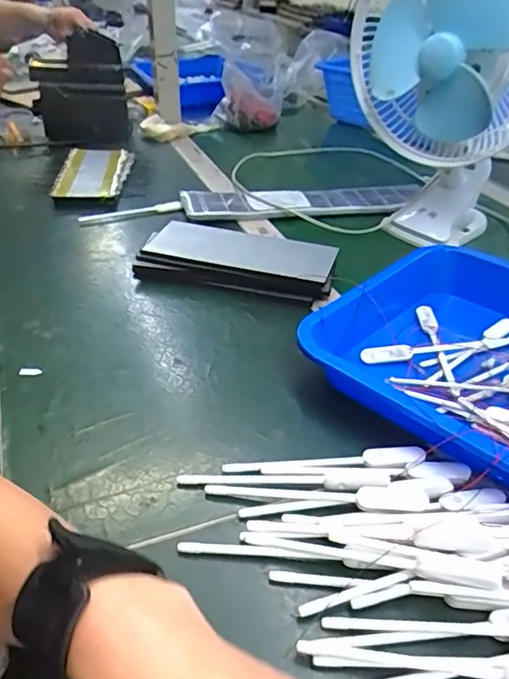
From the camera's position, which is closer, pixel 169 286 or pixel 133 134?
pixel 169 286

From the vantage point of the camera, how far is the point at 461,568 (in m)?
0.30

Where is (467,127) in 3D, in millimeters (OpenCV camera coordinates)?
(227, -224, 595)

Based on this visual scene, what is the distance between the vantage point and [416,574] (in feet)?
1.00

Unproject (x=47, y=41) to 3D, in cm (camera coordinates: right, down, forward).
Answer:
(-60.8, -87.2, 165.3)

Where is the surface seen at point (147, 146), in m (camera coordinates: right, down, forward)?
(-0.181, -0.324, 0.940)

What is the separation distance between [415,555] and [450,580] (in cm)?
2.3

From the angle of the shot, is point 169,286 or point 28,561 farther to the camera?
point 169,286

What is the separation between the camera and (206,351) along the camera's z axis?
487mm

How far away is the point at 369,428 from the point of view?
416 millimetres

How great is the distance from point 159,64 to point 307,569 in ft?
2.94

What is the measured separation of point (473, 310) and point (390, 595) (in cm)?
34.9

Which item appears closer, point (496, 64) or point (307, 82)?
point (496, 64)

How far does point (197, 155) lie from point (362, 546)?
75.0cm

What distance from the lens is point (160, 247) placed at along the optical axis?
23.68 inches

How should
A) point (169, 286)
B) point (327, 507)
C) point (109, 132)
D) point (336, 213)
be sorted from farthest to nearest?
point (109, 132), point (336, 213), point (169, 286), point (327, 507)

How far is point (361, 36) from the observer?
623mm

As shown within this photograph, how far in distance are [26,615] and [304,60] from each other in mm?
1169

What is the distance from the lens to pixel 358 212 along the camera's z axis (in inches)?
29.33

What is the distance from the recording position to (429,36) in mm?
556

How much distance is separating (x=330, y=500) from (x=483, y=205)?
1.944 feet

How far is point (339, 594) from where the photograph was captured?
306 millimetres

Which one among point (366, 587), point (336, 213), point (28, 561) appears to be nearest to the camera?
point (28, 561)
